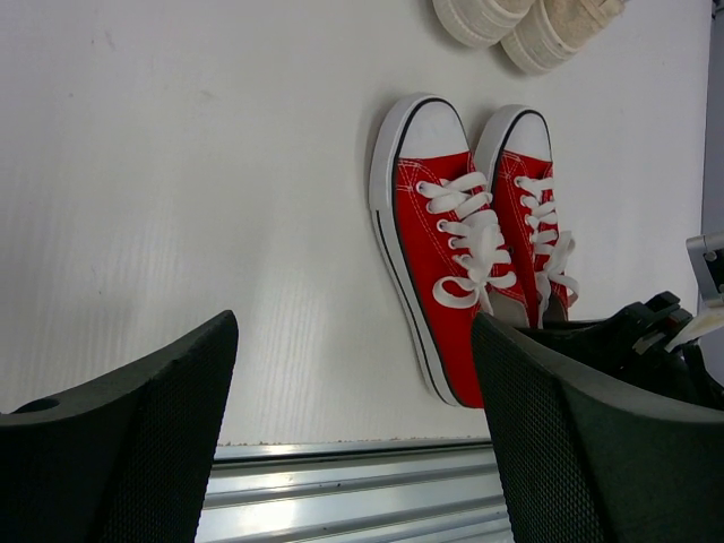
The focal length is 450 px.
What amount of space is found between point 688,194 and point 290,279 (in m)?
0.632

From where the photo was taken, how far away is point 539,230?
0.375m

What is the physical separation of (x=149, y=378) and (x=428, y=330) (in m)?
0.256

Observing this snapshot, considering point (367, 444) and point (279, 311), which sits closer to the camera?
point (279, 311)

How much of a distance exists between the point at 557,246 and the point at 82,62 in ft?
1.155

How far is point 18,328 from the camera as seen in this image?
0.223 m

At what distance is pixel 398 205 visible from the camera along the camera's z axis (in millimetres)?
316

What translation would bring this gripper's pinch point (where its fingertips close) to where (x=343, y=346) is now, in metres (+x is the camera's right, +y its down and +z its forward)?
(-0.011, 0.035, 0.174)

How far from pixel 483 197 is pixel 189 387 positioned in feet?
0.870

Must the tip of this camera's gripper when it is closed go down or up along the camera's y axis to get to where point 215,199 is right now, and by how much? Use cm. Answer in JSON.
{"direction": "up", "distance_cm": 6.5}

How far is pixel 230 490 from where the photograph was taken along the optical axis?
0.279 meters

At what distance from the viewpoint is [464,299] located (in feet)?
1.045

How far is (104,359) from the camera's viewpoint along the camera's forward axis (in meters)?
0.243

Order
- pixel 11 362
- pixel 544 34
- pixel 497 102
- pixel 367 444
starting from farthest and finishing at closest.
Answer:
pixel 497 102
pixel 544 34
pixel 367 444
pixel 11 362

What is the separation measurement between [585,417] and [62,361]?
0.829 feet

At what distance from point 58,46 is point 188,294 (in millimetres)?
149

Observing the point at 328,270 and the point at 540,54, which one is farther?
the point at 540,54

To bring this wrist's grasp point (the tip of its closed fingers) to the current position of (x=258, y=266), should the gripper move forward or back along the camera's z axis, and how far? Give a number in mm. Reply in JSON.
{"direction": "forward", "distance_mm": 141}

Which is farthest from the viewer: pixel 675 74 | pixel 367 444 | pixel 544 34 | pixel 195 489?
pixel 675 74

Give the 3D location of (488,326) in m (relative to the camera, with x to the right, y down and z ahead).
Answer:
(0.039, 0.016, 0.138)

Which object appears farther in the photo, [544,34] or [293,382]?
[544,34]

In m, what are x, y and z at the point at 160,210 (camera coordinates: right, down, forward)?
(-0.119, -0.037, 0.259)

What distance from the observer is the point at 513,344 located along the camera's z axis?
11.8 cm

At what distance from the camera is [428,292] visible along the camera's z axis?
1.053ft

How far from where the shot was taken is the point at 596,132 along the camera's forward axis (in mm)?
507

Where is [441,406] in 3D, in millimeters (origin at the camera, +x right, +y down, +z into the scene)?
(66, 112, 373)

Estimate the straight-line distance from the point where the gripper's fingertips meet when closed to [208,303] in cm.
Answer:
15.4
